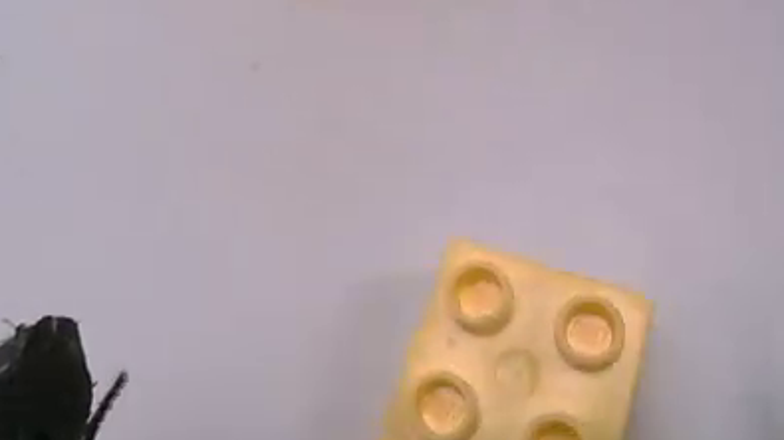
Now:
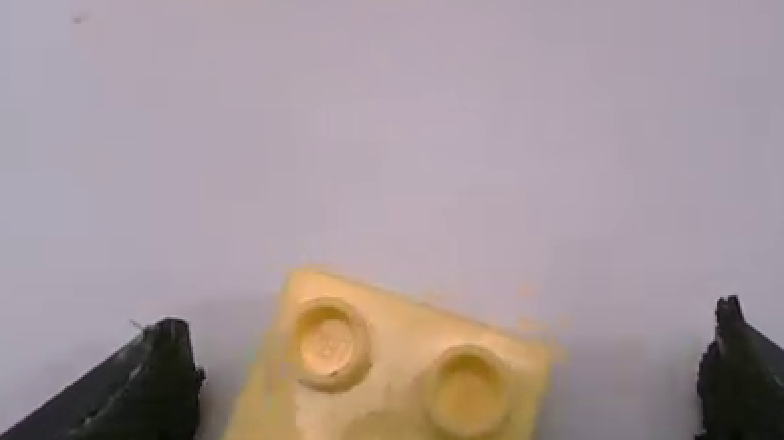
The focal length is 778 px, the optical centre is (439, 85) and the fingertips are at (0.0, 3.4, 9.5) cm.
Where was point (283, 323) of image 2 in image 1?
[443, 281]
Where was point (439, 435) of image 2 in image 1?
[568, 361]
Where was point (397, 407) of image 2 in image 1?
[535, 341]
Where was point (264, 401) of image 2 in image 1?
[432, 339]
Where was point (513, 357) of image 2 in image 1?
[624, 303]
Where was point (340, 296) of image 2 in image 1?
[487, 259]
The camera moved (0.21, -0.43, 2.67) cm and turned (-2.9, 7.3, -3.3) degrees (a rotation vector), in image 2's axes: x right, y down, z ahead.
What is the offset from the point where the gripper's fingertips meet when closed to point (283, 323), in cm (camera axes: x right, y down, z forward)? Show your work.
Same point in image 1: (443, 281)
Lens distortion: small
Without the rotation = (443, 281) rotated by (2.9, -7.3, 3.3) degrees = (334, 238)
Parallax in y = 238 - 323 = -85 px
Pixels from centre = 238 - 85 = 153 px
Depth = (focal length × move down - pixels from centre × move ahead) / parallax = (778 × (-0.43) - 153 × 2.67) / (-85) = (-334.54 - 408.51) / (-85) = -743.05 / (-85) = 8.7 cm
Right of the camera = (x - centre x) × depth / focal length = (283 - 439) × 8.7 / 778 = -1.7 cm
Down from the camera = (y - centre y) × depth / focal length = (323 - 85) × 8.7 / 778 = 2.7 cm
From the fingertips = (right, down, depth) - fingertips = (-1.7, 2.7, 8.7) - (0.0, 3.4, 9.5) = (-1.7, -0.7, -0.8) cm
Between the fingers? maybe
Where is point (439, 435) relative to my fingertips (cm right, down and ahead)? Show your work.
Same point in image 1: (568, 361)
Lens distortion: small
Without the rotation = (568, 361) rotated by (2.9, -7.3, 3.3) degrees = (452, 318)
Parallax in y = 318 - 435 = -117 px
Pixels from centre = 318 - 85 = 233 px
Depth = (focal length × move down - pixels from centre × move ahead) / parallax = (778 × (-0.43) - 233 × 2.67) / (-117) = (-334.54 - 622.11) / (-117) = -956.65 / (-117) = 8.2 cm
Right of the camera = (x - centre x) × depth / focal length = (439 - 439) × 8.2 / 778 = 0.0 cm
Down from the camera = (y - centre y) × depth / focal length = (435 - 85) × 8.2 / 778 = 3.7 cm
From the fingertips = (right, down, depth) - fingertips = (0.0, 3.7, 8.2) - (0.0, 3.4, 9.5) = (0.0, 0.3, -1.3) cm
Between the fingers? yes
